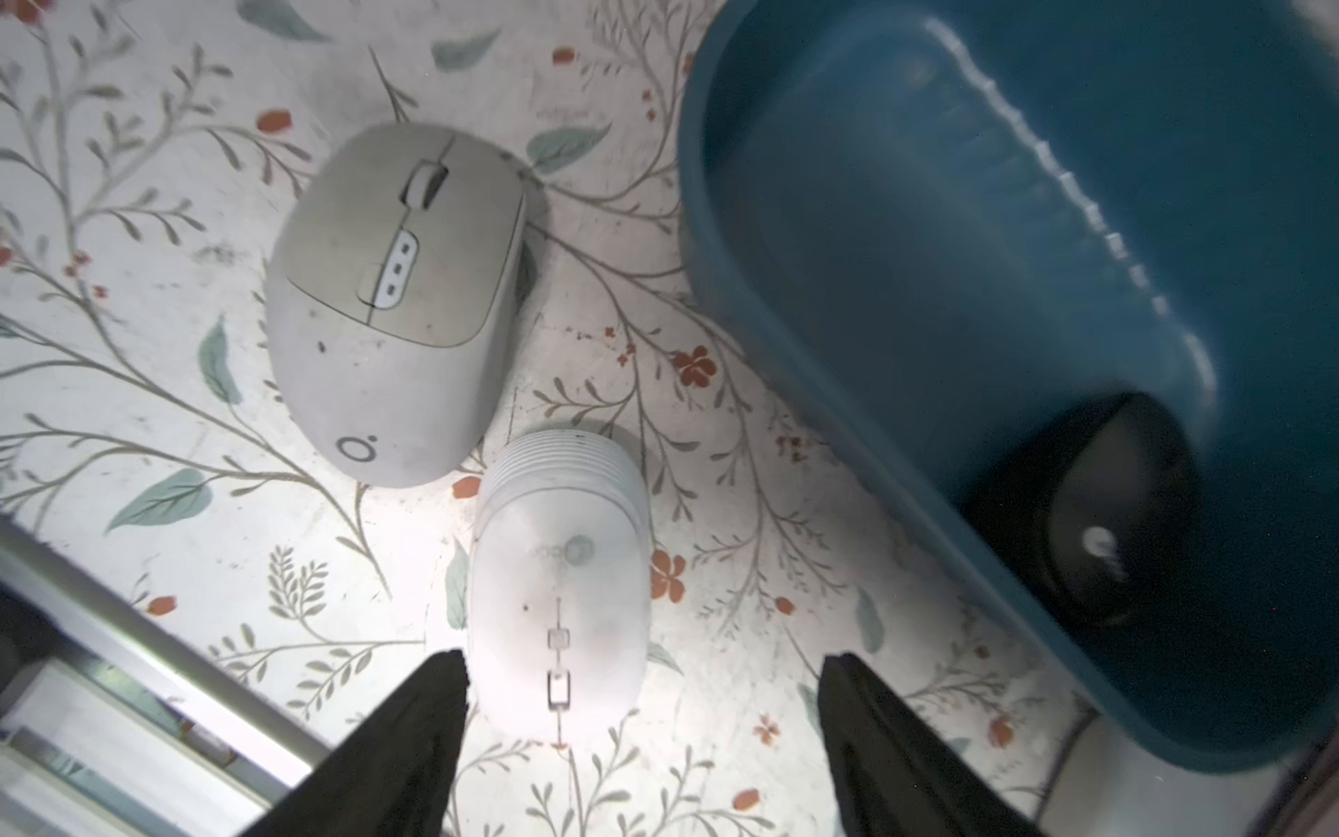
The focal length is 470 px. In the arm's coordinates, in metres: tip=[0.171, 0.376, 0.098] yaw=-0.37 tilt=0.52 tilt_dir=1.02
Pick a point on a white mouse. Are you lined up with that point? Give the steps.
White mouse: at (560, 565)
Spot straight below the gripper: (634, 590)
Offset right in the picture ≈ -0.023 m
Offset up in the picture ≈ 0.009 m
Picture right, in the arm's axes = (cos(yaw), sin(yaw)) = (cos(-0.37), sin(-0.37)) = (0.932, -0.362)
Picture up, in the arm's axes = (-sin(yaw), cos(yaw)) = (0.362, 0.932)
Move = offset right × picture right + offset up × picture up = -0.023 × (0.932, -0.362) + 0.009 × (0.362, 0.932) = (-0.018, 0.017) m
Goal = tip + move = (0.171, 0.376) + (-0.018, 0.017) = (0.153, 0.393) m
Length of the move = √((-0.018)² + 0.017²) = 0.025 m
Lined up (within 0.02 m)? 0.025 ≥ 0.02, so no
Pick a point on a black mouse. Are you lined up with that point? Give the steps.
Black mouse: at (1085, 507)
Spot straight below the gripper: (634, 590)
Offset right in the picture ≈ 0.153 m
Offset up in the picture ≈ 0.025 m
Picture right, in the arm's axes = (cos(yaw), sin(yaw)) = (cos(-0.37), sin(-0.37)) = (0.932, -0.362)
Picture up, in the arm's axes = (-sin(yaw), cos(yaw)) = (0.362, 0.932)
Move = offset right × picture right + offset up × picture up = 0.153 × (0.932, -0.362) + 0.025 × (0.362, 0.932) = (0.152, -0.032) m
Goal = tip + move = (0.171, 0.376) + (0.152, -0.032) = (0.323, 0.344) m
Length of the move = √(0.152² + (-0.032)²) = 0.155 m
Lined up (within 0.02 m)? 0.155 ≥ 0.02, so no
